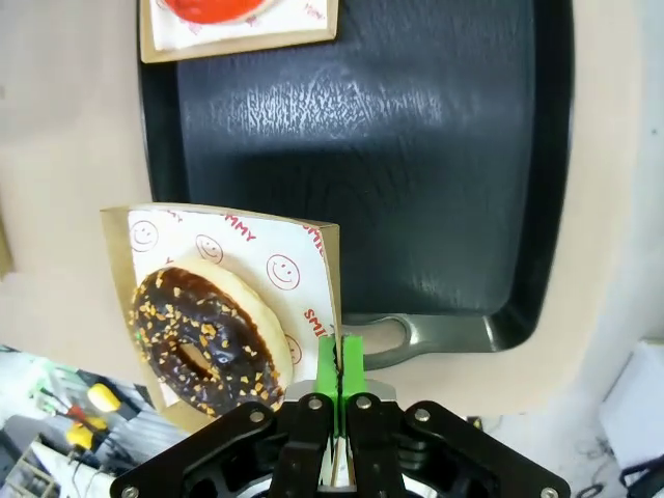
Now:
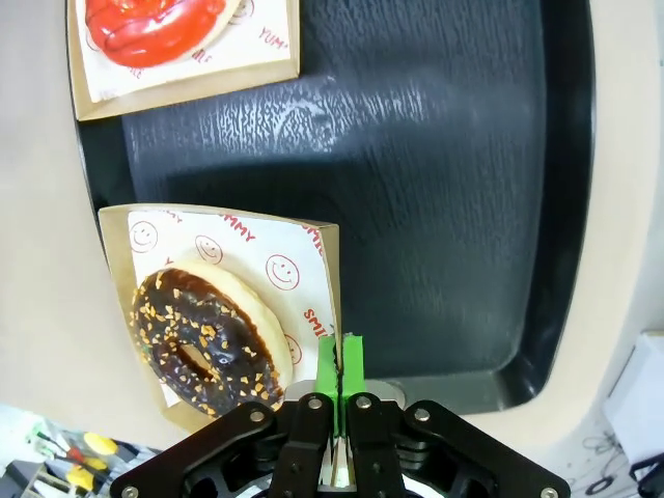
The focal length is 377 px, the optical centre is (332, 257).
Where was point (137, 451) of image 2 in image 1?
[139, 410]
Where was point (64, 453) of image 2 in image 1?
[66, 410]
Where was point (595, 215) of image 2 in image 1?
[579, 178]
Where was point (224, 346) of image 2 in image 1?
moved
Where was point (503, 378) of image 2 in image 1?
[495, 324]
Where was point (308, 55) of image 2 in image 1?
[341, 27]
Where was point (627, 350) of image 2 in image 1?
[622, 354]
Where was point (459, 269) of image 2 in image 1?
[457, 214]
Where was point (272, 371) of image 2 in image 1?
moved
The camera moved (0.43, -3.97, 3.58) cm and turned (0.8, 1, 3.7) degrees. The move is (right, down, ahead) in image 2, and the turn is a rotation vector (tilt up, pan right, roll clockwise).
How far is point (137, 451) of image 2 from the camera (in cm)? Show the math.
Match in image 1: (139, 410)
Lens distortion: too large to triangulate
Estimated depth ≈ 59.6 cm
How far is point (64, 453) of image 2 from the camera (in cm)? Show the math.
Match in image 1: (66, 410)
Lens distortion: too large to triangulate
Estimated depth ≈ 59.9 cm
